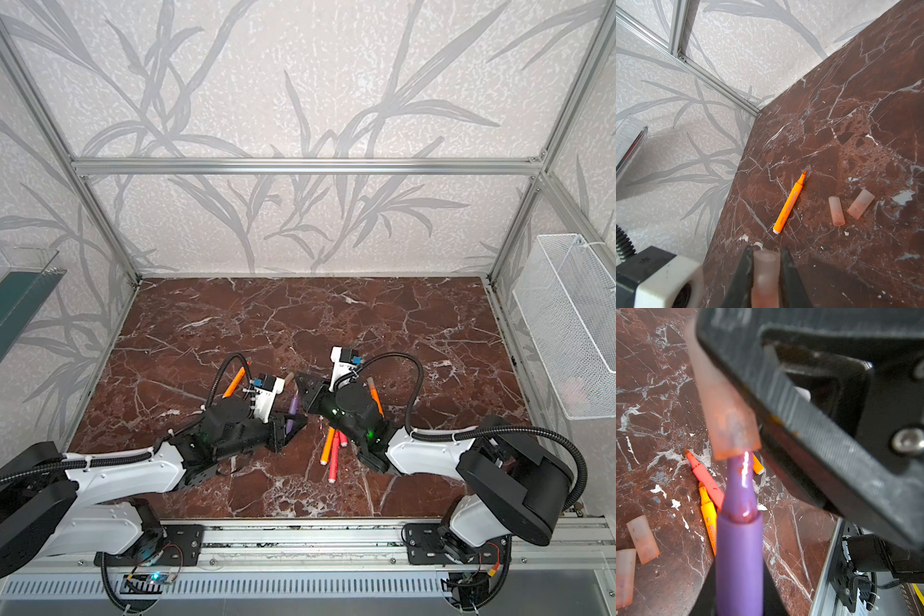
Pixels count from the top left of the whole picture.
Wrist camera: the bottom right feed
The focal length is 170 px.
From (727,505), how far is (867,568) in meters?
0.421

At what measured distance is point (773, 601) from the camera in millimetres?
63

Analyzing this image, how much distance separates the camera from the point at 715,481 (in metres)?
0.227

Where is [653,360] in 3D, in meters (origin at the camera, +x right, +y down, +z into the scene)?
(-0.171, -0.140, 0.228)

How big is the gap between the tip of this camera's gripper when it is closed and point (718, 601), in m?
0.039

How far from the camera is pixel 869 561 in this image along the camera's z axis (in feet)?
1.196

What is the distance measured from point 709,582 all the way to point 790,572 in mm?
231

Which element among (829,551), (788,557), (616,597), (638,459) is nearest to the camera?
(616,597)

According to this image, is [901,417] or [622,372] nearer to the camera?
[901,417]

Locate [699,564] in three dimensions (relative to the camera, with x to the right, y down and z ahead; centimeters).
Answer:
(-7.4, 9.9, 16.9)

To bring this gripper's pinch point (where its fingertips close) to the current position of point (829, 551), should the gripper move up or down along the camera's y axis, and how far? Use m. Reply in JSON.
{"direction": "down", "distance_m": 0.115}

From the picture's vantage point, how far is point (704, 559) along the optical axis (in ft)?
0.576

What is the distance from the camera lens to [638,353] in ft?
0.696

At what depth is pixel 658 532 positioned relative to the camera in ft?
0.499

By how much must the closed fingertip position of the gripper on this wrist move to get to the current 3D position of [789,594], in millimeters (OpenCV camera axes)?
(42, 121, 155)

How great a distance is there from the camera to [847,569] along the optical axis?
0.364 m

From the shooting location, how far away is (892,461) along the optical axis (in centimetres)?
5.8

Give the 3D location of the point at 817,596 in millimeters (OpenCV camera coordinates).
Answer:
(71, 198, 290)

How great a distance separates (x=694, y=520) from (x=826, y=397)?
0.565 ft

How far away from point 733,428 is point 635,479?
6.49 inches

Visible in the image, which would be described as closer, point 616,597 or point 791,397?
point 791,397

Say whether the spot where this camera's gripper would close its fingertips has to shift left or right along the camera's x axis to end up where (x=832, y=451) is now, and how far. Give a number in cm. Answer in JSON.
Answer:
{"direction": "right", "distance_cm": 3.3}

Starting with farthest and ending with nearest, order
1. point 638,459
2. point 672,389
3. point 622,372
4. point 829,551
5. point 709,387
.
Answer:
point 829,551
point 672,389
point 622,372
point 638,459
point 709,387

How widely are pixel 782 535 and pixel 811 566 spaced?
0.078 meters

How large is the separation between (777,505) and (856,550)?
0.194 m

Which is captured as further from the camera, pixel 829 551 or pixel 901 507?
pixel 829 551

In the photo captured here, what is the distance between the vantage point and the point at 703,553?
6.97 inches
